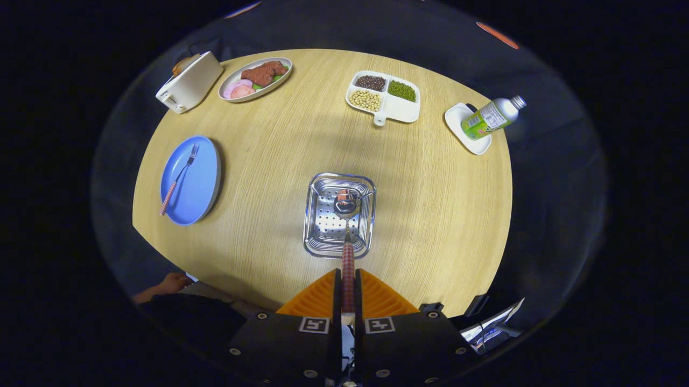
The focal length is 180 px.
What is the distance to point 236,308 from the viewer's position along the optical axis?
0.740 ft

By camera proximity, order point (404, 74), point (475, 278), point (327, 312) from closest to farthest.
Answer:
1. point (327, 312)
2. point (475, 278)
3. point (404, 74)

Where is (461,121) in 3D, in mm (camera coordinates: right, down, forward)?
(250, -202, 297)

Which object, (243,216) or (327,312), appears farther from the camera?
(243,216)

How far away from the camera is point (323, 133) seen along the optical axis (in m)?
0.29

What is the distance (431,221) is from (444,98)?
0.34 meters

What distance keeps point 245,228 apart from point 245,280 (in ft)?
0.40

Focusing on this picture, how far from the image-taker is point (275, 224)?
27.5 cm

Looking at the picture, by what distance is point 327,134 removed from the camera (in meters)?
0.29

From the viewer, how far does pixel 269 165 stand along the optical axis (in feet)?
0.92

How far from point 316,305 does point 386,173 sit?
0.25m

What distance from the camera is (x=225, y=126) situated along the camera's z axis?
0.922ft

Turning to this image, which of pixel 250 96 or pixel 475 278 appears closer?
pixel 250 96

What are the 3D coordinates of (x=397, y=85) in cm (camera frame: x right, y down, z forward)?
(10.6, -29.2, 29.7)

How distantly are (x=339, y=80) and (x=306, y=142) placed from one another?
0.666 feet

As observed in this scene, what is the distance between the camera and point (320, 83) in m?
0.30

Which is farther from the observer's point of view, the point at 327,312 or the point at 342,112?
the point at 342,112

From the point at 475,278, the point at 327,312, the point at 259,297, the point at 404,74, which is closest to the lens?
the point at 327,312

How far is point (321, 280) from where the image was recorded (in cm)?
11.9

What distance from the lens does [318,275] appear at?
0.896 feet

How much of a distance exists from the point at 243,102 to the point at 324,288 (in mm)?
439

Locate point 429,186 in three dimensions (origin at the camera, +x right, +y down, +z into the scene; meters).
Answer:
(0.144, -0.030, 0.293)

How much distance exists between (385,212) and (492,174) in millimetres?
287
